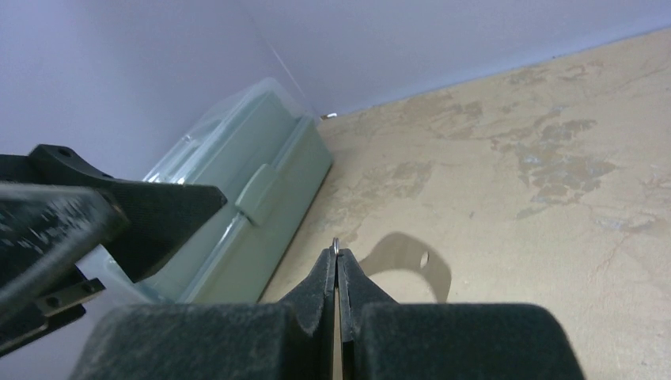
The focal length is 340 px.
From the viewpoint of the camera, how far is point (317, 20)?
740 millimetres

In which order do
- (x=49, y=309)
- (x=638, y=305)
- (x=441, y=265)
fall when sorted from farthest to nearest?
(x=441, y=265)
(x=638, y=305)
(x=49, y=309)

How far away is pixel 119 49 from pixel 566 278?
75.3 centimetres

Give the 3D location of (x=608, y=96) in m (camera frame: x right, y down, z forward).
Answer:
(0.350, -0.129, 0.446)

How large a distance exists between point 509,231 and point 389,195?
0.20m

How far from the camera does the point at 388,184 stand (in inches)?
22.42

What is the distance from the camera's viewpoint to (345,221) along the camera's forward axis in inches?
22.14

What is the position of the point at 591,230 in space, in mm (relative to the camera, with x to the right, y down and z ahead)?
(248, 36, 338)

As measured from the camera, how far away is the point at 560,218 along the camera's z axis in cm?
36.5

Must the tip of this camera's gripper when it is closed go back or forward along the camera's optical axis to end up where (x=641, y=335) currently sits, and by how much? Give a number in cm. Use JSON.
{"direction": "forward", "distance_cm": 11.5}

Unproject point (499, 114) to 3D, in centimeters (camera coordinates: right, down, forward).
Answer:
(24.9, -12.7, 54.0)

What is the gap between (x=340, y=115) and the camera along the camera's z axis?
927mm

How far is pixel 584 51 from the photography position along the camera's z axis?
53.7 cm

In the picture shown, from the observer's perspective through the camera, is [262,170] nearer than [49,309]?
No

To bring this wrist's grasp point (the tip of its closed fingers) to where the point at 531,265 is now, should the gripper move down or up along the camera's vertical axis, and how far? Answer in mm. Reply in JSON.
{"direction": "down", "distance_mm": 46}

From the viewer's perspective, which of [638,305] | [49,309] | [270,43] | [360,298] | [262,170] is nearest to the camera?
[360,298]

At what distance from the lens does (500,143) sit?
0.49 meters

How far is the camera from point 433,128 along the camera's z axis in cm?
61.3

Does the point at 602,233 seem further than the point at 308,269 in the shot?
No

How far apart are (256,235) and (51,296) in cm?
36.9

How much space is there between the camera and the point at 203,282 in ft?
1.48

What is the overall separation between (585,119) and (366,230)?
1.066 ft

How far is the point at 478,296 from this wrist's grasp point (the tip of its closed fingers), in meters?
0.26

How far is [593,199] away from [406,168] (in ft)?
0.89

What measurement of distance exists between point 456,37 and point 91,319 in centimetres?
80.6

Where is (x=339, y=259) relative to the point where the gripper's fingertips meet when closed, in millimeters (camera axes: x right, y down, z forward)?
(1, 0, -12)

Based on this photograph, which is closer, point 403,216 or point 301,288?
point 301,288
